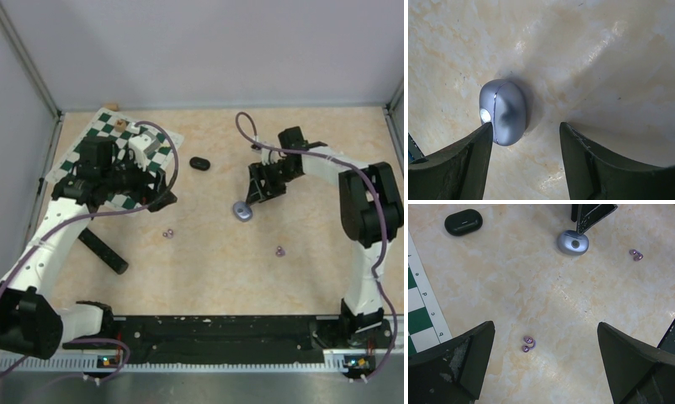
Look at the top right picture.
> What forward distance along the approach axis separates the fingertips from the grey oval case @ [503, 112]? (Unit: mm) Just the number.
8
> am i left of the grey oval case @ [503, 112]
No
